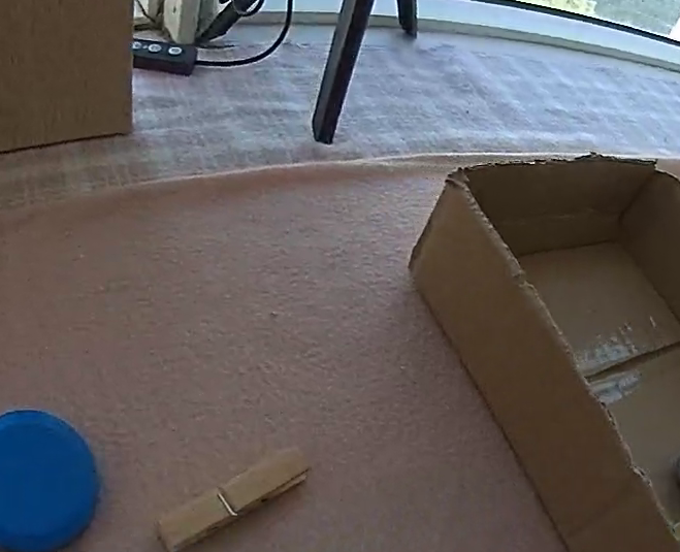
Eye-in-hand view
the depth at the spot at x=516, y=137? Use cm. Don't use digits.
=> forty-four centimetres
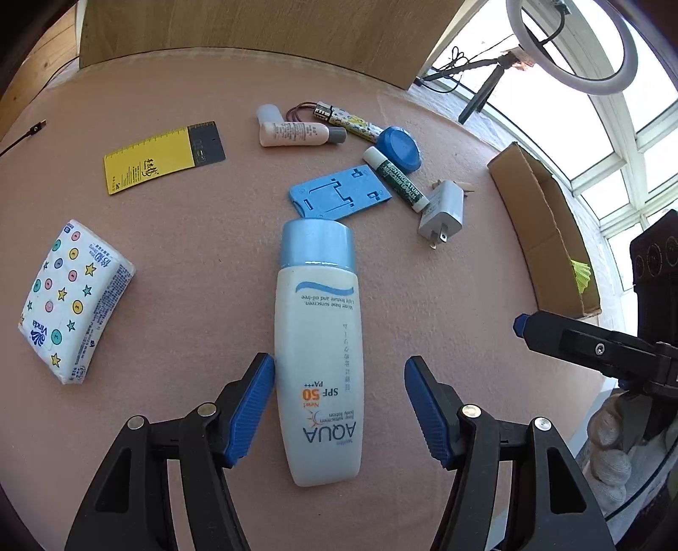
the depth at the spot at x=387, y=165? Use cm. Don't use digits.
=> twenty centimetres
